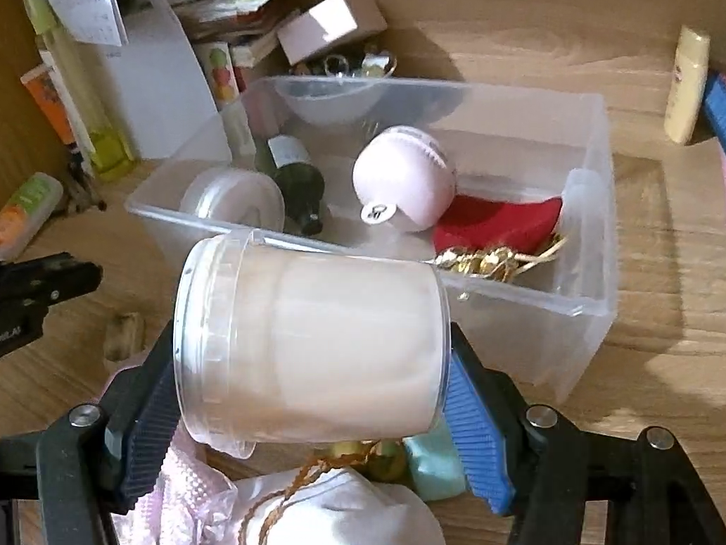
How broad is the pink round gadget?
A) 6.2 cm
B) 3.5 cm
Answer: A) 6.2 cm
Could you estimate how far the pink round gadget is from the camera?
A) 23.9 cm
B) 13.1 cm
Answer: A) 23.9 cm
